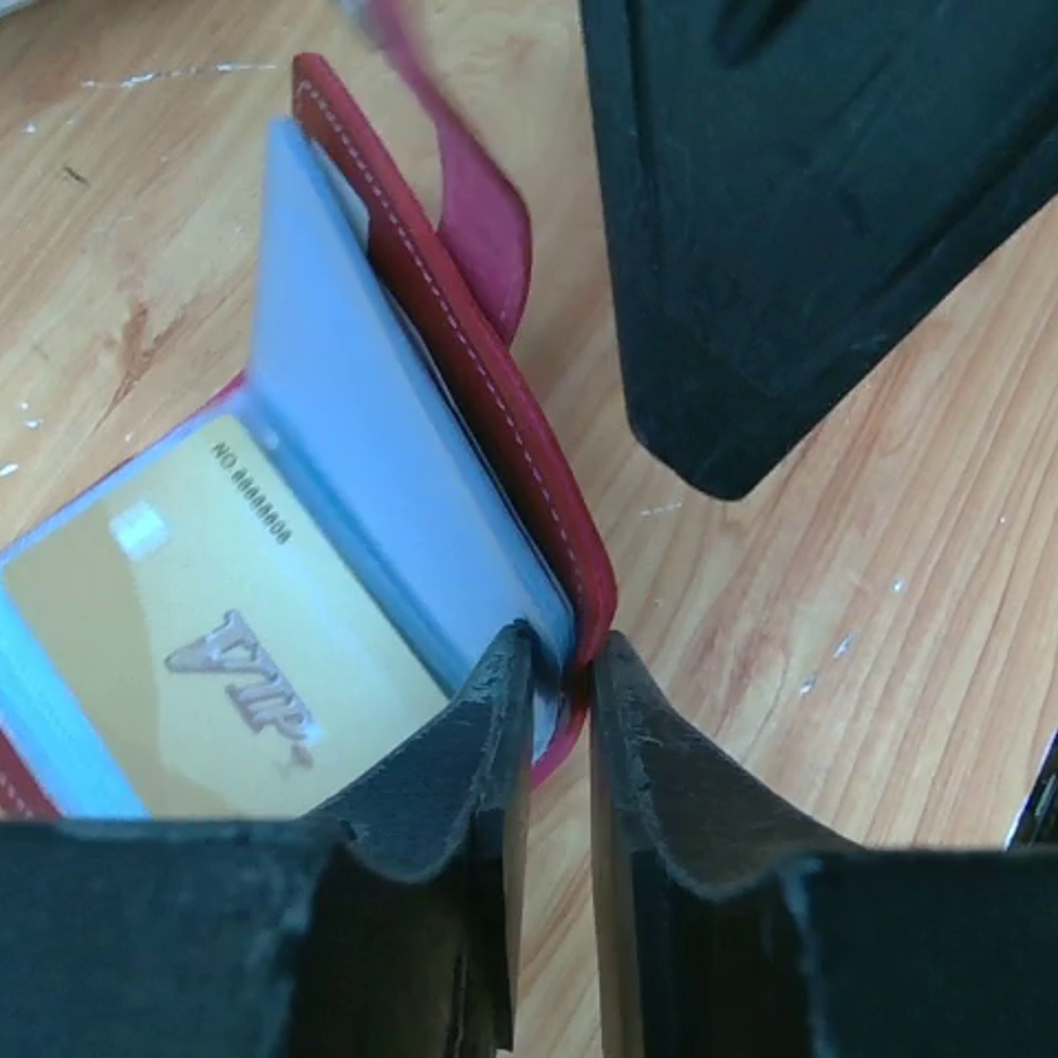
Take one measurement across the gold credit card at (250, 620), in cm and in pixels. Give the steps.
Physical size ≈ 5.2 cm
Edges: (98, 731), (339, 556)
Apparent size = √((339 − 98)² + (731 − 556)²) = 298 px
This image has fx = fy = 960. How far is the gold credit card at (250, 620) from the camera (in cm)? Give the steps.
Depth = focal length × physical size ÷ apparent size = 960 × 5.2 ÷ 298 = 16.8 cm
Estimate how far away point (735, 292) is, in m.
0.077
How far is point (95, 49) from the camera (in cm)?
22.2
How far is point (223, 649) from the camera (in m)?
0.170
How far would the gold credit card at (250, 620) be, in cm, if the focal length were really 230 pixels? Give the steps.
Depth = focal length × physical size ÷ apparent size = 230 × 5.2 ÷ 298 = 4.0 cm
